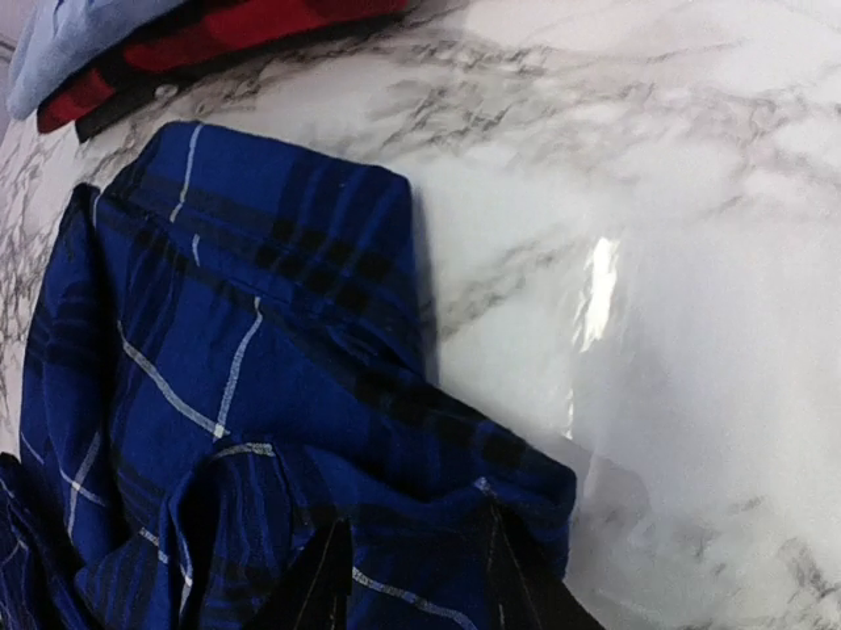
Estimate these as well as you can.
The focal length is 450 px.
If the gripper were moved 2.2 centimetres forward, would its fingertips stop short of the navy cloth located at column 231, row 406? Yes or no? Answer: Yes.
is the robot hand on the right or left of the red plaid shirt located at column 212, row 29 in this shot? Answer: right
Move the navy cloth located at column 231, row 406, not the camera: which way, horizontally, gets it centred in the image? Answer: right
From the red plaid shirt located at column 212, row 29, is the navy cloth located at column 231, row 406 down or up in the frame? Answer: down
